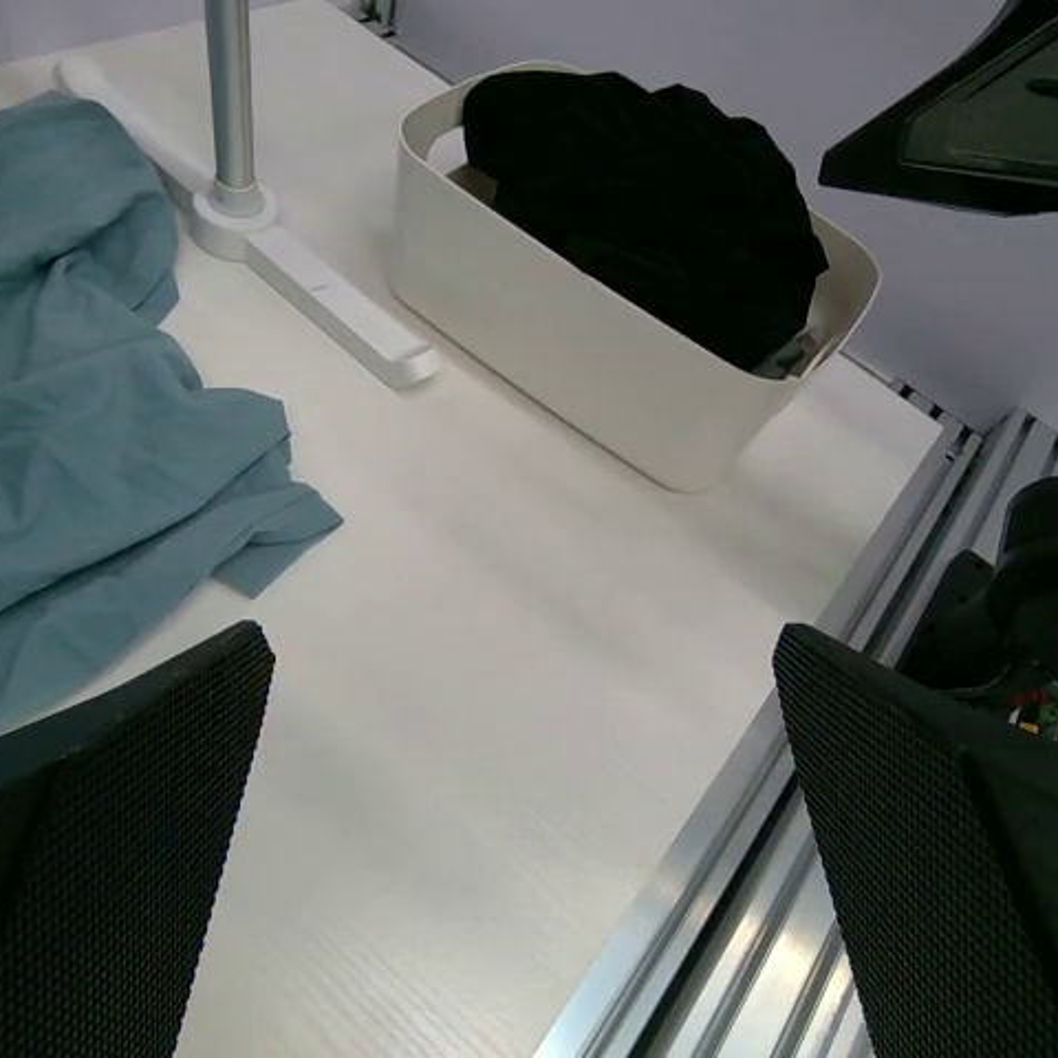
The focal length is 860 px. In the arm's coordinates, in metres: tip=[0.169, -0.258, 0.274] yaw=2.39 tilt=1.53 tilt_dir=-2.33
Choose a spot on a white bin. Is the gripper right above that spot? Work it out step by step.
White bin: pixel (616, 373)
Going straight down, the gripper lands at: (356, 967)
Offset right in the image ≈ 0.102 m
Offset up in the image ≈ 0.311 m
Image right, in the arm's axes = (cos(yaw), sin(yaw)) = (cos(2.39), sin(2.39)) = (-0.731, 0.683)
Image up, in the arm's axes = (-sin(yaw), cos(yaw)) = (-0.683, -0.731)
Move = offset right × image right + offset up × image up = 0.102 × (-0.731, 0.683) + 0.311 × (-0.683, -0.731) = (-0.287, -0.158) m
New position = tip + move = (0.169, -0.258) + (-0.287, -0.158) = (-0.118, -0.416) m
Distance to move = √((-0.287)² + (-0.158)²) = 0.328 m
Lined up (within 0.02 m)? 0.328 ≥ 0.02, so no
